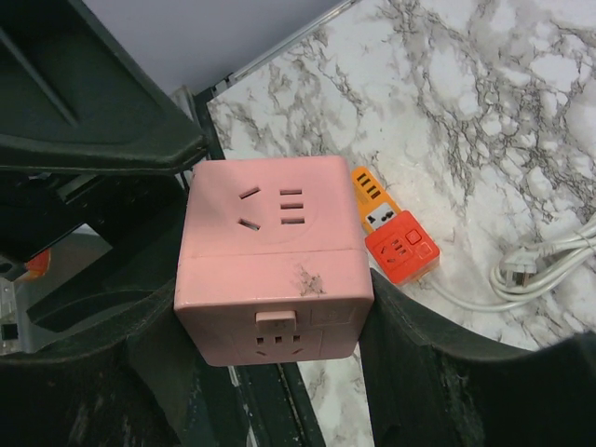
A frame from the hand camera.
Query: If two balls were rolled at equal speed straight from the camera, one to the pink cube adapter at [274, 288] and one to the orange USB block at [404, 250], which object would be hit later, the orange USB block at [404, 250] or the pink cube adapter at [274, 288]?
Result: the orange USB block
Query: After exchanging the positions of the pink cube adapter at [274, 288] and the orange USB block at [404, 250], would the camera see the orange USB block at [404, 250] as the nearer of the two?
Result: yes
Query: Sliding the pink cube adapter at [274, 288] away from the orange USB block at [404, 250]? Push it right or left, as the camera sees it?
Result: left
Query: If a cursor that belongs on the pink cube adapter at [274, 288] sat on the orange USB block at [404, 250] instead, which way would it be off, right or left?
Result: right
